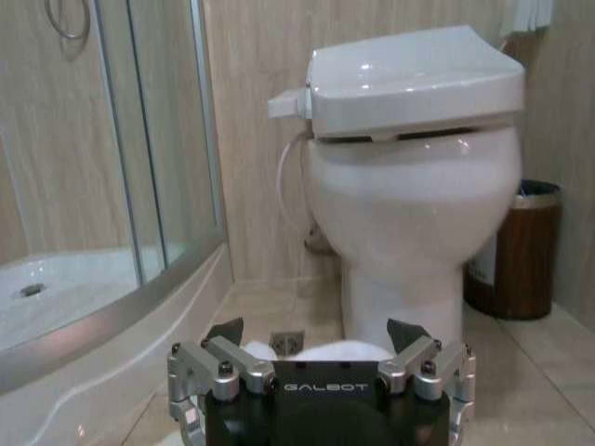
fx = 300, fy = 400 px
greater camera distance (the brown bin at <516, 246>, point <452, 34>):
brown bin at <516, 246>
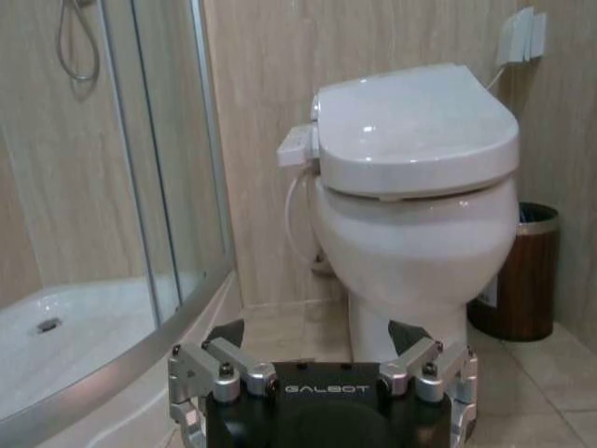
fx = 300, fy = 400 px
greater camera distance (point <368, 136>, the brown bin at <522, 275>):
brown bin at <522, 275>
